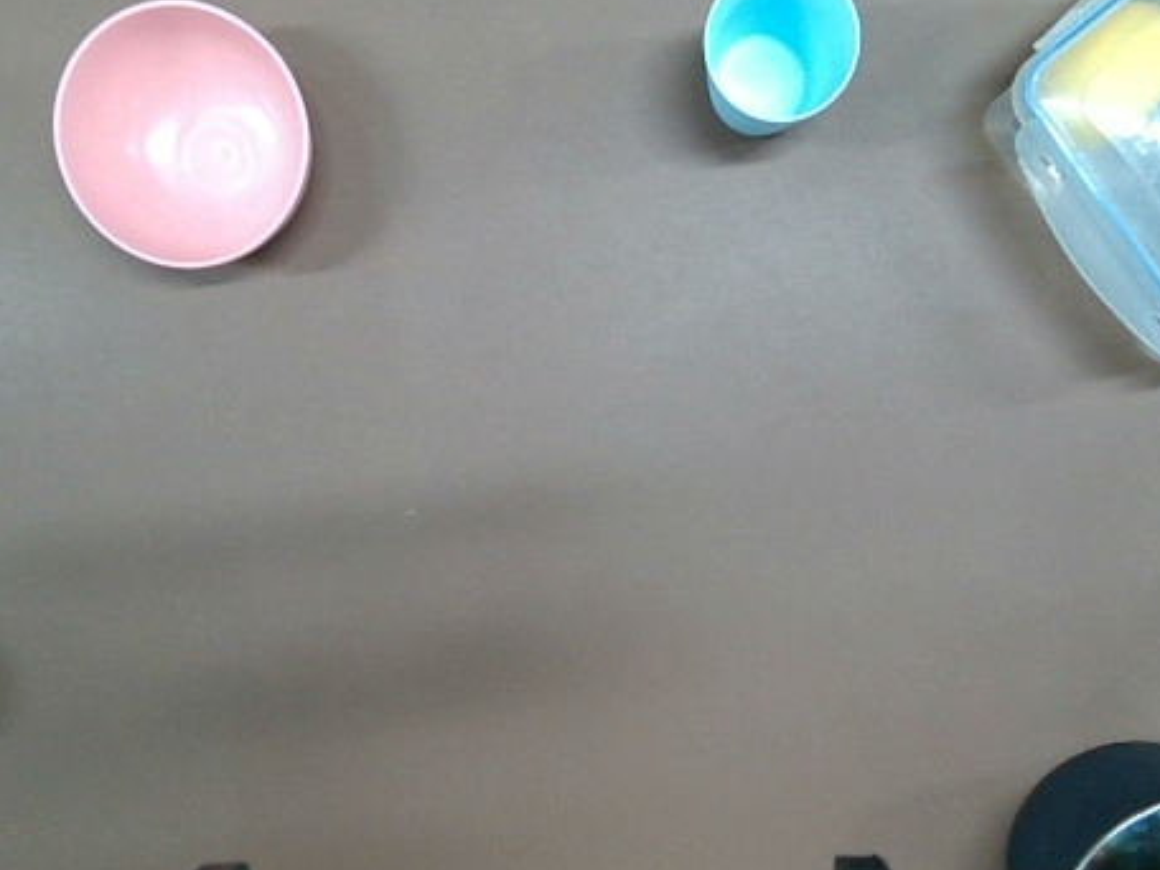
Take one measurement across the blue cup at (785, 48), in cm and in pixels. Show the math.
True span: about 8.2 cm
Endpoints: (705, 48), (858, 48)
Span in pixels = 858 - 705 = 153 px
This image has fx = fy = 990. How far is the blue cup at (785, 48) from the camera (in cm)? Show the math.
Distance = focal length * true span / span in pixels = 990 * 8.2 / 153 = 53.1 cm
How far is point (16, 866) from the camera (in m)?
0.64
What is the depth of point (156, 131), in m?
0.55
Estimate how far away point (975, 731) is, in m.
0.62
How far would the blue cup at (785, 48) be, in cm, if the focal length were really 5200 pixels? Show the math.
Distance = focal length * true span / span in pixels = 5200 * 8.2 / 153 = 278.7 cm
